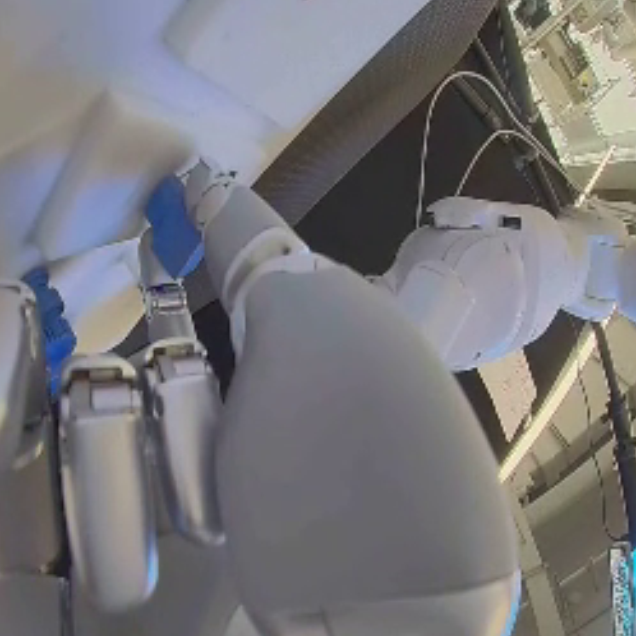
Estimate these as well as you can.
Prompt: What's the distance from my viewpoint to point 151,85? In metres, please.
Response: Around 0.080 m

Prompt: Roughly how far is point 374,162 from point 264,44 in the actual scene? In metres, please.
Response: Around 0.625 m

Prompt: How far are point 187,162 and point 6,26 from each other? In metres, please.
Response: Around 0.089 m

